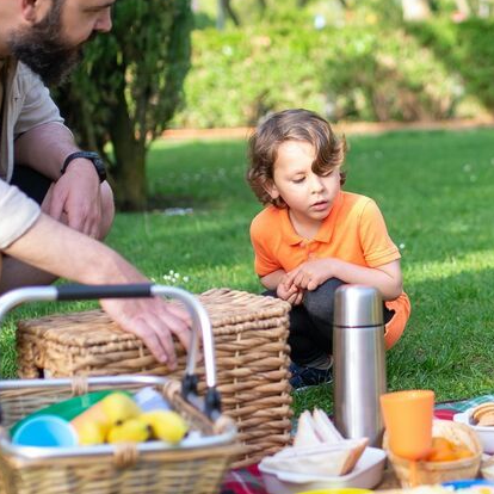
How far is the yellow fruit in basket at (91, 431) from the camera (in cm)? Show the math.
Edges: (74, 431), (108, 431)
Real size ≈ 6.1 cm
Apparent size = 108 − 74 = 34 px
Focal length ≈ 1190 px
Distance = focal length × real size / apparent size = 1190 × 6.1 / 34 = 213.5 cm
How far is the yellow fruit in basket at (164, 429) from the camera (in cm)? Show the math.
Edges: (146, 426), (188, 426)
Real size ≈ 7.4 cm
Apparent size = 188 − 146 = 42 px
Distance = focal length × real size / apparent size = 1190 × 7.4 / 42 = 209.7 cm
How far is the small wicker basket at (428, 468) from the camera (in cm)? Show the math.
Edges: (386, 453), (482, 453)
Real size ≈ 21.3 cm
Apparent size = 482 − 386 = 96 px
Distance = focal length × real size / apparent size = 1190 × 21.3 / 96 = 264.0 cm
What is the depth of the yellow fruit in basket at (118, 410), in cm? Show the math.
Edges: (105, 421), (136, 403)
Real size ≈ 6.5 cm
Apparent size = √((136 − 105)² + (421 − 403)²) = 36 px
Distance = focal length × real size / apparent size = 1190 × 6.5 / 36 = 214.9 cm
